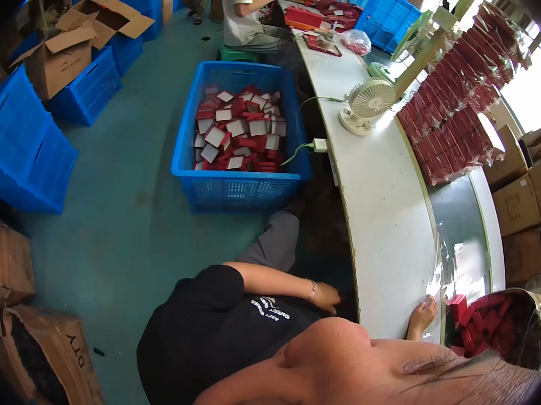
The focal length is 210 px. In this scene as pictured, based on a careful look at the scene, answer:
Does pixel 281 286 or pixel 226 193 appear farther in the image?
pixel 226 193

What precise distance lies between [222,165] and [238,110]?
0.327 m

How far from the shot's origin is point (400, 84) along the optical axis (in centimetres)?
74.1

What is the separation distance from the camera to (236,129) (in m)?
1.099

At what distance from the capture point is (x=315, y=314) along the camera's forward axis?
514 millimetres

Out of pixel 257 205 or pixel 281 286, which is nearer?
pixel 281 286

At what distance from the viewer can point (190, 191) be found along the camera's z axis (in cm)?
93.9

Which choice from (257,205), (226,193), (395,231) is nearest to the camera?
(395,231)

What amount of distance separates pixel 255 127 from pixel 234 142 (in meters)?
0.139

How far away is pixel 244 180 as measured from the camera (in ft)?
2.900

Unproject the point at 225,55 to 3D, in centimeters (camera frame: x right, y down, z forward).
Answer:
(-33.4, -107.9, 122.3)

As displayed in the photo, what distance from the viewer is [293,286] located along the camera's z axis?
462 millimetres

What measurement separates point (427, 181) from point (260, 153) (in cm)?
86.3

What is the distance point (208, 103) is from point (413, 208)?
1.166m

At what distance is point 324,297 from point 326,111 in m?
0.621

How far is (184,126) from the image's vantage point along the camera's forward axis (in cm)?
82.2

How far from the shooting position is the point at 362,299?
0.469m

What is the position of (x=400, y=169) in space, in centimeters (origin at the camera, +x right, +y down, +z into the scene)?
(49.6, -13.0, 67.7)

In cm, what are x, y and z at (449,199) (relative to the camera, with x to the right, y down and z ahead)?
(83.4, -2.0, 70.7)

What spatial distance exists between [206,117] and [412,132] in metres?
1.063

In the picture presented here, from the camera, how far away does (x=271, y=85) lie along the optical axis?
48.59 inches

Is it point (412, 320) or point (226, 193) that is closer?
point (412, 320)

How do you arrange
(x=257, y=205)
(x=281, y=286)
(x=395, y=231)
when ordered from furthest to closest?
(x=257, y=205) > (x=395, y=231) > (x=281, y=286)
